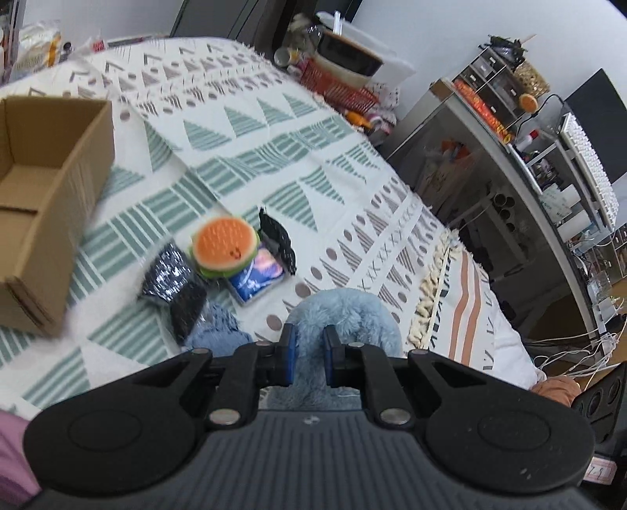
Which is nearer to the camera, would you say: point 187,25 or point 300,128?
point 300,128
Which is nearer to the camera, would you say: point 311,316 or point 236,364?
point 236,364
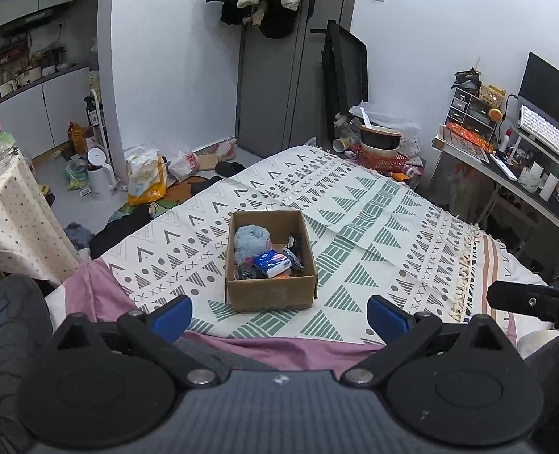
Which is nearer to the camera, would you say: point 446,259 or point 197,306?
point 197,306
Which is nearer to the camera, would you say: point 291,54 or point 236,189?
point 236,189
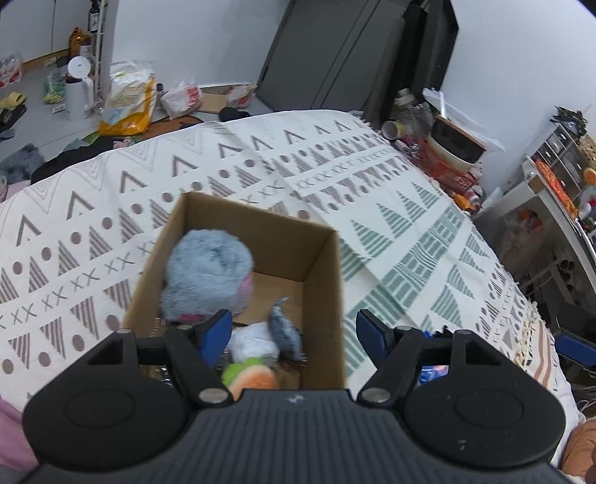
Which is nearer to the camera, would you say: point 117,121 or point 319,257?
point 319,257
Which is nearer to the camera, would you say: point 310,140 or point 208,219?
point 208,219
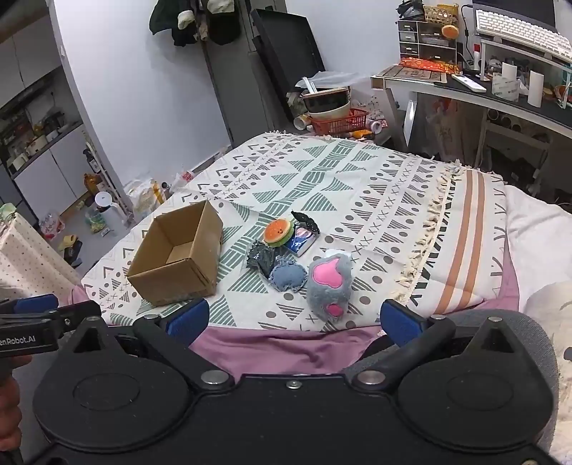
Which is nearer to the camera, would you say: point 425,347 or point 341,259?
point 425,347
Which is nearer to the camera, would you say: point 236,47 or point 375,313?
point 375,313
